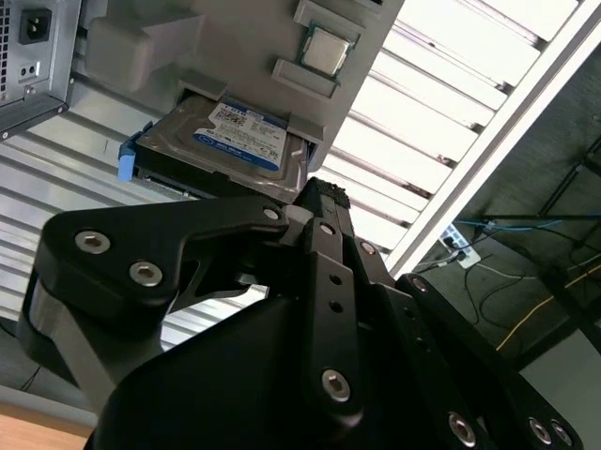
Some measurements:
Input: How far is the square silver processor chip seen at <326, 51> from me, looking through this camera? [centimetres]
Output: about 30.1 centimetres
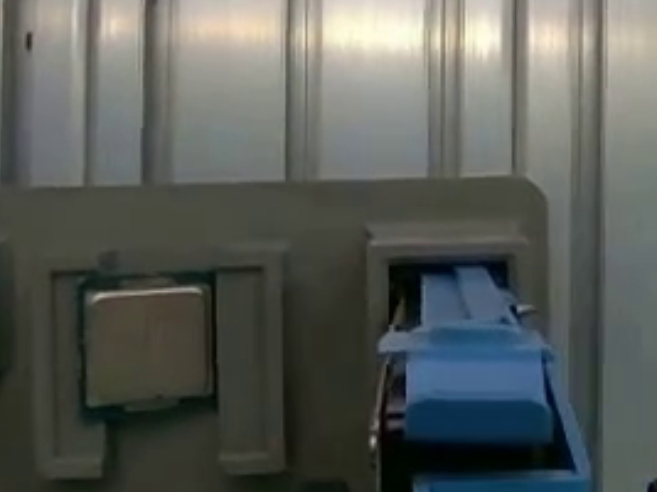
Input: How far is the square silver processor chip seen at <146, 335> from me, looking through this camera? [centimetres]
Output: about 25.3 centimetres
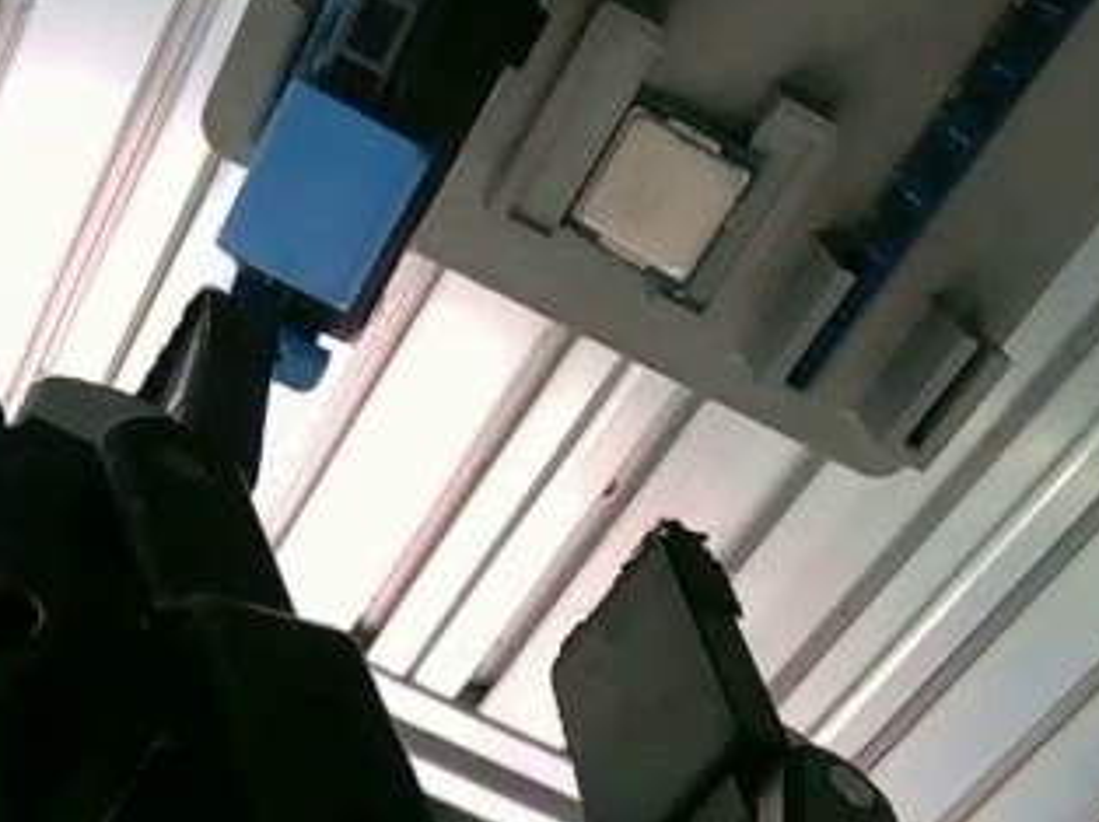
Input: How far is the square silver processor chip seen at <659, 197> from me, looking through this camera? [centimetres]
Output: about 33.1 centimetres
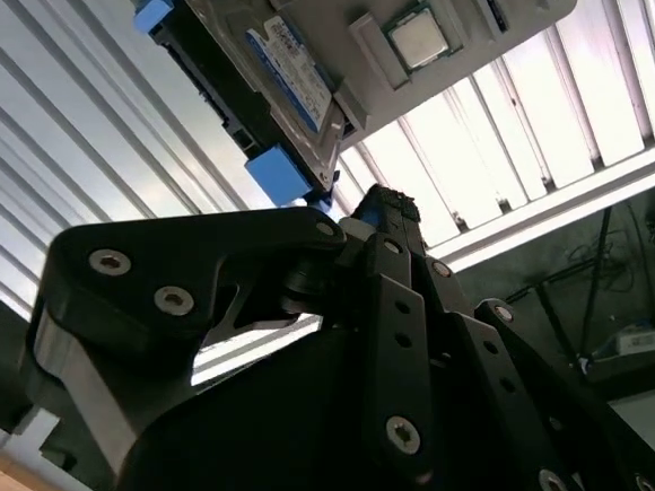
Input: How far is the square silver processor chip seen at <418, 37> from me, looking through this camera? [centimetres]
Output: about 30.3 centimetres
